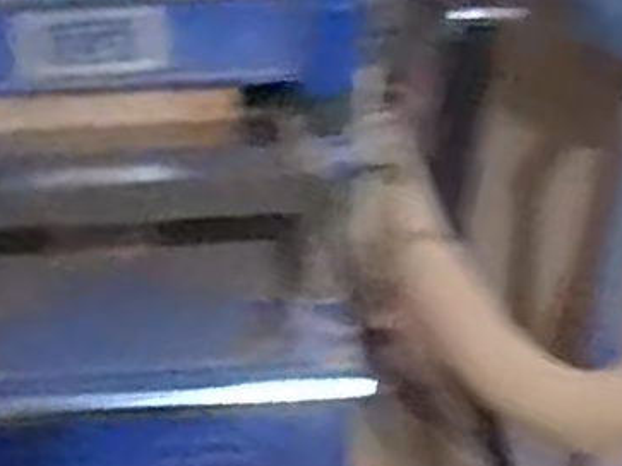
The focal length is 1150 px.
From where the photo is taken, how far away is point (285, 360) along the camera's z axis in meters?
1.77

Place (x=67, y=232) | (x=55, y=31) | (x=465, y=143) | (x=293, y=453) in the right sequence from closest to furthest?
(x=55, y=31)
(x=67, y=232)
(x=293, y=453)
(x=465, y=143)

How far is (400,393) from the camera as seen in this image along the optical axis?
6.650 feet

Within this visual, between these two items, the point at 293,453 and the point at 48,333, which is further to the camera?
the point at 293,453

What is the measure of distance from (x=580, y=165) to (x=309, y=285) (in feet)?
1.62

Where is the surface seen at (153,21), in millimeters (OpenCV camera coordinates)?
(-208, -278, 1516)

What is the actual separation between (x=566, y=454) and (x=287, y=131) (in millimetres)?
743

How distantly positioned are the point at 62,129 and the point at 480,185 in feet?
2.75

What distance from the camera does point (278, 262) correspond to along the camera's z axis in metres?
1.69

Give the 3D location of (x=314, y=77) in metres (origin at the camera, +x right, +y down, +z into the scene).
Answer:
(0.004, -0.207, 1.551)

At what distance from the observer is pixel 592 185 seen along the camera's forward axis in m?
1.86

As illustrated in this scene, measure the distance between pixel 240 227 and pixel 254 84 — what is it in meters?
0.22

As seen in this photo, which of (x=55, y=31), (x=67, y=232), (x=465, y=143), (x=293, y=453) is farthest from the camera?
(x=465, y=143)

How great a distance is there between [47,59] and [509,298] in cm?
88.1

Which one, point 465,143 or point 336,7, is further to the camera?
point 465,143

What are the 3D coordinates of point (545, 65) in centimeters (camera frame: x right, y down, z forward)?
(39.1, -27.8, 196.6)

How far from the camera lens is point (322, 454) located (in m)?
1.90

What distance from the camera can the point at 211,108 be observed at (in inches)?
61.48

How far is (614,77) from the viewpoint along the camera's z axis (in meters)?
1.80

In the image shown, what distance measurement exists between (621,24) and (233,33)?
19.24 inches

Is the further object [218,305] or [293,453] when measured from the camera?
[293,453]

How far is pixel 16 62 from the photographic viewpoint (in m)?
1.49

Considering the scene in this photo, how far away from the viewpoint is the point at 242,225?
1649 mm
